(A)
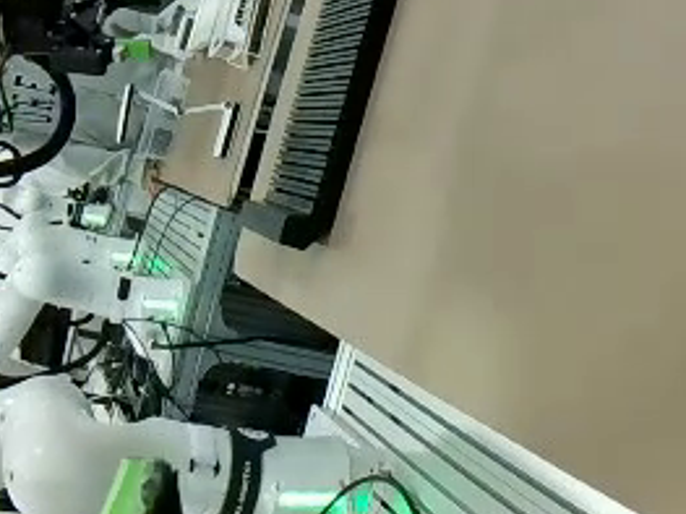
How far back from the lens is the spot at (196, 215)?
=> Around 2.31 metres
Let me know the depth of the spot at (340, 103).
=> Around 0.93 metres
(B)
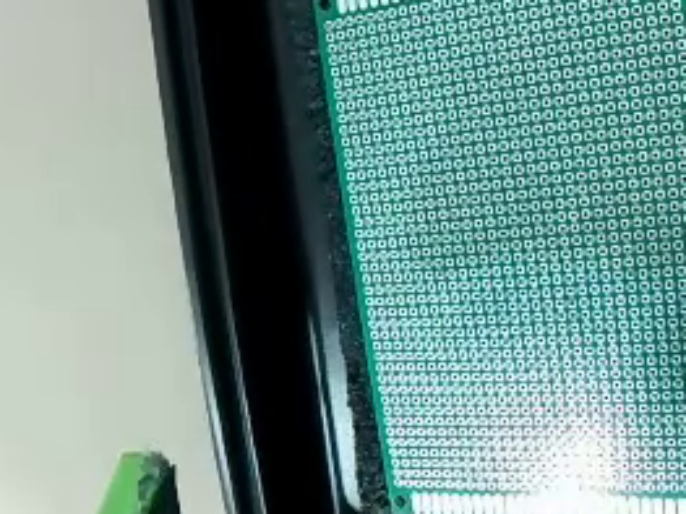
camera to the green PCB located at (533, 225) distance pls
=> Around 0.19 metres
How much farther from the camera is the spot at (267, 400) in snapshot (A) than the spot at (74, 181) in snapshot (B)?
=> 2.35 metres
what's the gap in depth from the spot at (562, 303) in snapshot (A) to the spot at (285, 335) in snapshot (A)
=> Around 1.68 metres
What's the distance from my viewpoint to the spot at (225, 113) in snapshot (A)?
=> Around 2.11 metres
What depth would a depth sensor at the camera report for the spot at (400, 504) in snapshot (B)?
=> Around 0.22 metres
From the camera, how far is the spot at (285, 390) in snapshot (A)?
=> Around 2.64 metres
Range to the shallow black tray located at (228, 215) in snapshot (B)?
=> Around 0.20 metres
